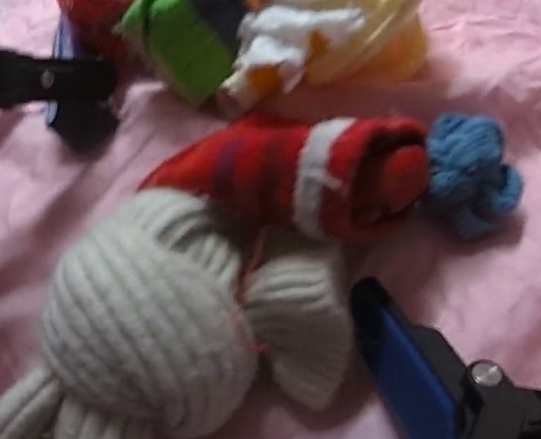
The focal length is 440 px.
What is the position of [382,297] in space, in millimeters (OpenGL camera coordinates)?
(28, -19, -106)

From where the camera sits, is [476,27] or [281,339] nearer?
[281,339]

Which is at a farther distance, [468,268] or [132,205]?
[468,268]

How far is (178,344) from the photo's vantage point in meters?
0.077

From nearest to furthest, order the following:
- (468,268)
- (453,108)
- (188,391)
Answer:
(188,391) → (468,268) → (453,108)

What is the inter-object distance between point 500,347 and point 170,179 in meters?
0.100

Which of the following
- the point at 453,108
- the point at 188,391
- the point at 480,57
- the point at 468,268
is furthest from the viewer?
the point at 480,57

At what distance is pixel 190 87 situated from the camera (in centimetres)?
16.2

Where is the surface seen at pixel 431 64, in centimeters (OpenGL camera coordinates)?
(7.1, 6.2, -17.0)

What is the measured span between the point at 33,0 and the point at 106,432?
1.068ft

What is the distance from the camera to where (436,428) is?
0.076 metres

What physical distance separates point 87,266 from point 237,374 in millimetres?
38

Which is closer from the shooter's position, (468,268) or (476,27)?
(468,268)

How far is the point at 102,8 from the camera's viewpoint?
0.168 metres

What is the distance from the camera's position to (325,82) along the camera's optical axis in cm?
15.5

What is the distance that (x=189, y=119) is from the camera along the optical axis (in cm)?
16.7

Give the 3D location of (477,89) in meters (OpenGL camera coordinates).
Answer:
(0.079, 0.044, -0.145)

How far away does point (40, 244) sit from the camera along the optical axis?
0.145m

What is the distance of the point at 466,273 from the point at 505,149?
0.175 feet

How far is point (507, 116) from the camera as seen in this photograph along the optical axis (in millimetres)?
143

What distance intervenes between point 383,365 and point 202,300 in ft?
0.158

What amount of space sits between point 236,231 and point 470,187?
0.069 m

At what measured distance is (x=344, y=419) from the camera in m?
0.105
